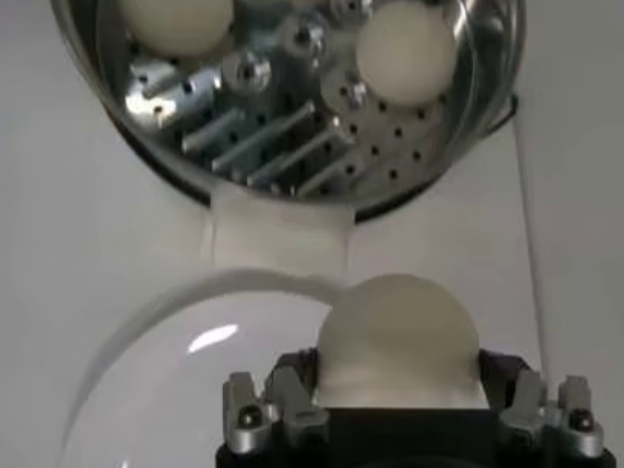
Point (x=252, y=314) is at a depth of 18.5 in.
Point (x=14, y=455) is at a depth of 17.1 in.
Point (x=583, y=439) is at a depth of 5.4 in.
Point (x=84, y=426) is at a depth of 17.0 in.
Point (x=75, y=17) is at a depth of 12.9 in.
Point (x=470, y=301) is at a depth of 19.8 in.
